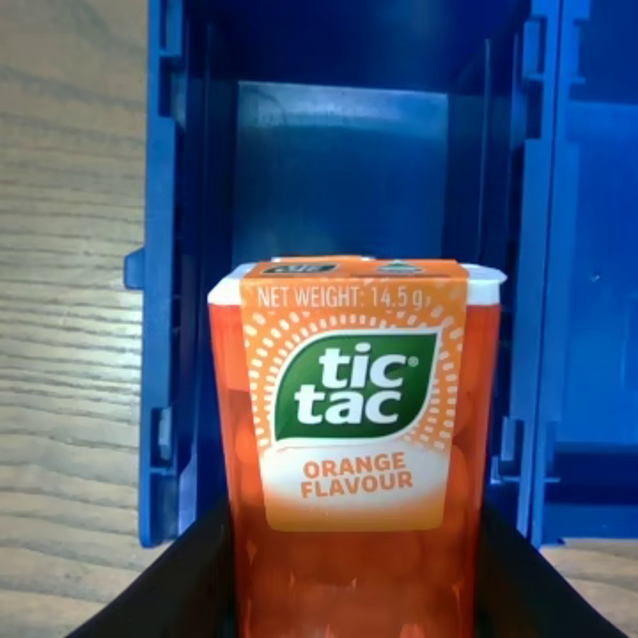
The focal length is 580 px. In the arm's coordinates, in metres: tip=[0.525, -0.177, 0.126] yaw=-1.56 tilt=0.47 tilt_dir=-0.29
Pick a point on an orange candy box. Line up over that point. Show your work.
Orange candy box: at (357, 442)
Spot straight below the gripper: (345, 533)
Error right in the picture ≈ -0.001 m
Error up in the picture ≈ 0.021 m
Picture right, in the arm's axes = (cos(yaw), sin(yaw)) = (cos(-1.56), sin(-1.56)) = (0.011, -1.000)
Picture up, in the arm's axes = (-sin(yaw), cos(yaw)) = (1.000, 0.011)
Move = error right × picture right + error up × picture up = -0.001 × (0.011, -1.000) + 0.021 × (1.000, 0.011) = (0.021, 0.001) m
Goal = tip + move = (0.525, -0.177) + (0.021, 0.001) = (0.546, -0.176) m
Length of the move = √(0.021² + 0.001²) = 0.021 m
Already lined up (within 0.02 m)? 0.021 ≥ 0.02, so no
